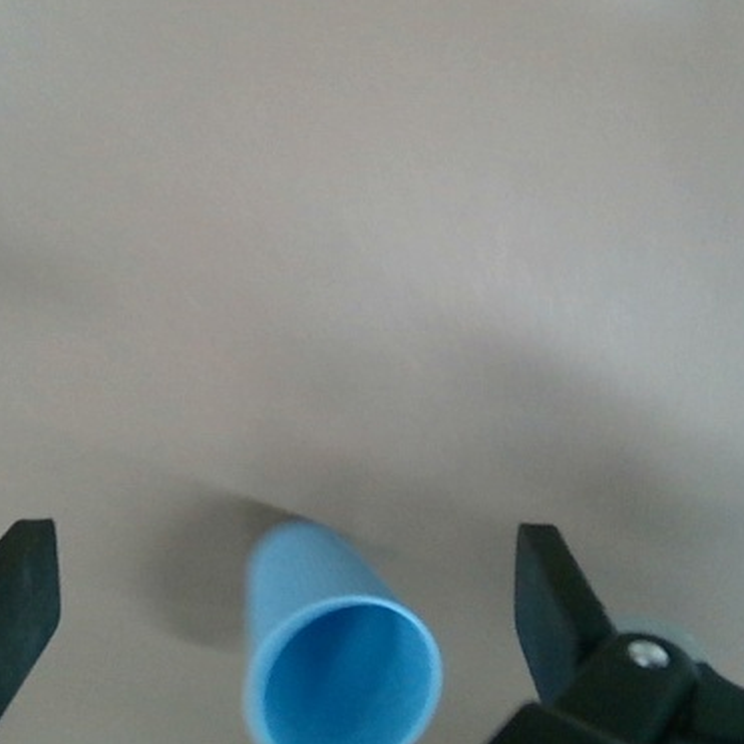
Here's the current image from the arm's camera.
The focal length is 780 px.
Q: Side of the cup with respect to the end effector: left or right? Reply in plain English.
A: Right for the cup.
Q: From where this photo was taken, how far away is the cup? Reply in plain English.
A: Around 36.9 cm.
